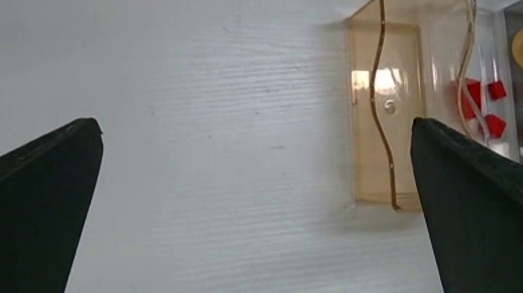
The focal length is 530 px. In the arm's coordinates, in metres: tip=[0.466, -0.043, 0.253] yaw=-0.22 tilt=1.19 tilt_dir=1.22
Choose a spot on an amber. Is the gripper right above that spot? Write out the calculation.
Amber: at (403, 95)
Going straight down, the gripper lands at: (162, 185)
Offset right in the picture ~ 0.195 m
Offset up in the picture ~ 0.076 m
Picture right, in the arm's axes = (cos(yaw), sin(yaw)) = (cos(-0.22), sin(-0.22)) = (0.976, -0.218)
Picture up, in the arm's axes = (-sin(yaw), cos(yaw)) = (0.218, 0.976)
Move = offset right * picture right + offset up * picture up = 0.195 * (0.976, -0.218) + 0.076 * (0.218, 0.976) = (0.207, 0.032) m
Goal = tip + move = (0.466, -0.043) + (0.207, 0.032) = (0.673, -0.011) m
Length of the move = sqrt(0.207**2 + 0.032**2) = 0.209 m
Lined up (within 0.02 m)? 0.209 >= 0.02, so no
